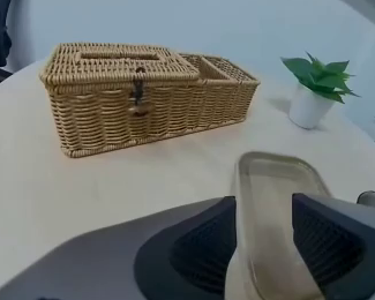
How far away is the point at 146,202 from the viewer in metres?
0.196

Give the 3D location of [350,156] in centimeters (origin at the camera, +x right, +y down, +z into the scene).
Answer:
(36.4, 3.4, 29.0)

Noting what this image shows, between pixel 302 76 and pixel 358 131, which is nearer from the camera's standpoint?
pixel 302 76

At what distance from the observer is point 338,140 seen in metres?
0.333

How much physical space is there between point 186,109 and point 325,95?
273mm

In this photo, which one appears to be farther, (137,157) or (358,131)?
(358,131)

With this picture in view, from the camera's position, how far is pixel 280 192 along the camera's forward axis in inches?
7.01

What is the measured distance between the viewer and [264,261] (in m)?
0.146

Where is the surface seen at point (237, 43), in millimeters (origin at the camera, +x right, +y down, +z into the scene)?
(253, -626, 880)

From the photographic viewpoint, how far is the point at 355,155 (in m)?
0.293

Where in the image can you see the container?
(276, 179)

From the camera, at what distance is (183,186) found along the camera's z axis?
21.5cm

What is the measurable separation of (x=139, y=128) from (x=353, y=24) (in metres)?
1.336

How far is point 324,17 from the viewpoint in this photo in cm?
61.8

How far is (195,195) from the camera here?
0.207 m

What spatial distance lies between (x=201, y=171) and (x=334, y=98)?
0.293 m

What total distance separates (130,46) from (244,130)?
0.773ft

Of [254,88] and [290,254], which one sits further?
[254,88]
